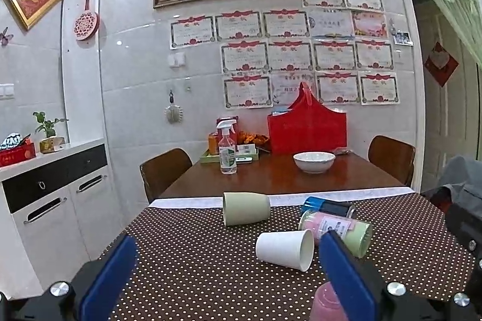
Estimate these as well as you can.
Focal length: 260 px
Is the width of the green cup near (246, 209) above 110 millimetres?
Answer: no
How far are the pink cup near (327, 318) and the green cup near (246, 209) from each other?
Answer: The distance is about 359 millimetres.
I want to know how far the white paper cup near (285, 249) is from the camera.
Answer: I'd estimate 404 millimetres.
